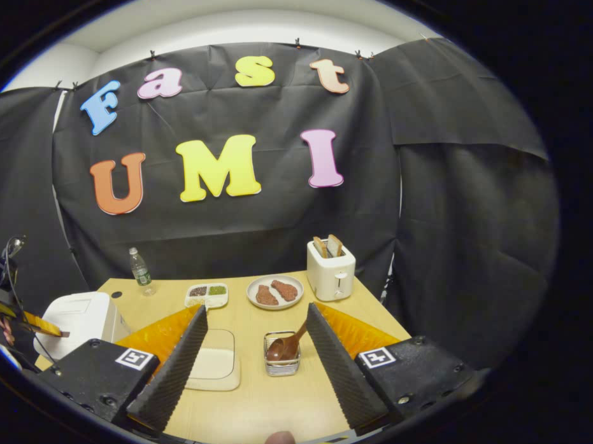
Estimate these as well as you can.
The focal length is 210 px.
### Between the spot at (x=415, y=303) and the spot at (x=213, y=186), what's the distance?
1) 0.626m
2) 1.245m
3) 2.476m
2

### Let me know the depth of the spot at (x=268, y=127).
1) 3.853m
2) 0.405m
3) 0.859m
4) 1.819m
3

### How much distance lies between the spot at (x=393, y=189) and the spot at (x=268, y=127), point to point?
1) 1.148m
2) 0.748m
2

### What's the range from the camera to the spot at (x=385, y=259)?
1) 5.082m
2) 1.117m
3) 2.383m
2

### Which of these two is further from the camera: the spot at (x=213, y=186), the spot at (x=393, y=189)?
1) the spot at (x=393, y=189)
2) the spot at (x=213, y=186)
1

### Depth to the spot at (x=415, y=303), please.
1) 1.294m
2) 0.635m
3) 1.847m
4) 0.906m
4

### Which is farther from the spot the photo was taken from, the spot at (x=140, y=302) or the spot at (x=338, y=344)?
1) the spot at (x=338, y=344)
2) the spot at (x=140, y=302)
2

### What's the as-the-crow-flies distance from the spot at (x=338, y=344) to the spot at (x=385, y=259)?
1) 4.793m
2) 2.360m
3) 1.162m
3

